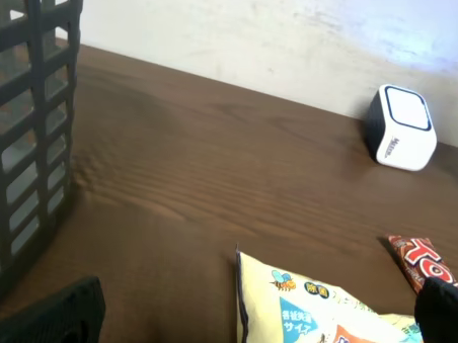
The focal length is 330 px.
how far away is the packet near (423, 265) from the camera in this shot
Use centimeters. 32
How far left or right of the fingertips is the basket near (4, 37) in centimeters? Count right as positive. -10
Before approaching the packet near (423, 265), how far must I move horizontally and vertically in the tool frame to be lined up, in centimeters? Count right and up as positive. 16, -14
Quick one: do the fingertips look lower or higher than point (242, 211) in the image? lower
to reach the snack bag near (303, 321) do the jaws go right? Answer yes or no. yes
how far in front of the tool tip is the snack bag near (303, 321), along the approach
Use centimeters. 7
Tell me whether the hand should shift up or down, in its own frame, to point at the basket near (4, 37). up
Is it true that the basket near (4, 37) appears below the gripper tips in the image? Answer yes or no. no
